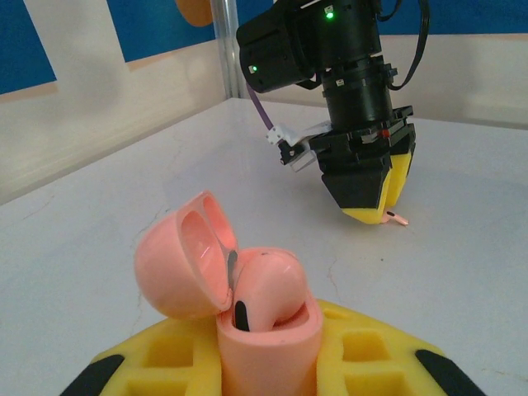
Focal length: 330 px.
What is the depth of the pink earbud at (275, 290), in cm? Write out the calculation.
Actual size ≈ 1.5 cm
Endpoints: (234, 290), (307, 290)
Apparent size = 307 - 234 = 73 px
Distance = focal length · actual size / apparent size = 330 · 1.5 / 73 = 6.8 cm
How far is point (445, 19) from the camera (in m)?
0.527
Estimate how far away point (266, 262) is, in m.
0.066
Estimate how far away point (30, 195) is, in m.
0.456
